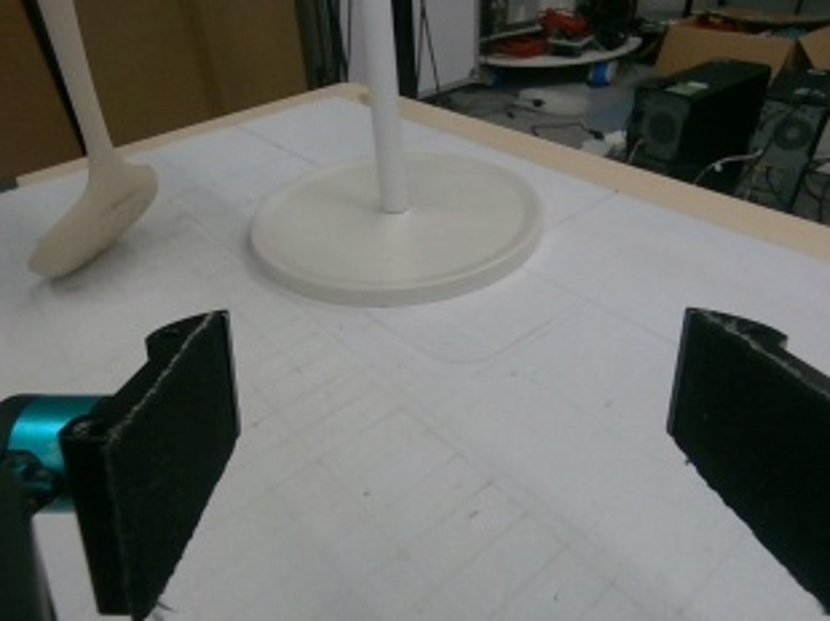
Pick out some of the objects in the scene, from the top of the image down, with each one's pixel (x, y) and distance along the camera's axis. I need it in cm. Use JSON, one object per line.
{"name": "brown cardboard box", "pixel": [156, 68], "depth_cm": 151.3}
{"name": "black computer tower", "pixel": [694, 124], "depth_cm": 149.7}
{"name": "beige ladle", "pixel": [116, 194], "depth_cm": 39.7}
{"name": "white round base stand", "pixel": [469, 223], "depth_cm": 39.6}

